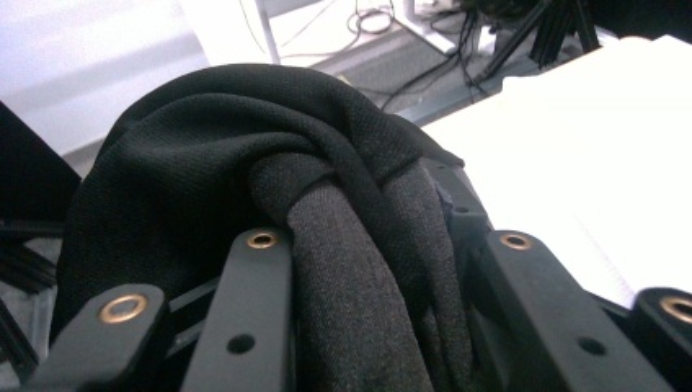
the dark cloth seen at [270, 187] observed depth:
8 centimetres
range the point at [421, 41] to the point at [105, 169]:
192 centimetres
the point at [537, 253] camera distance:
7 centimetres
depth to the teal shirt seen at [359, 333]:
Not visible
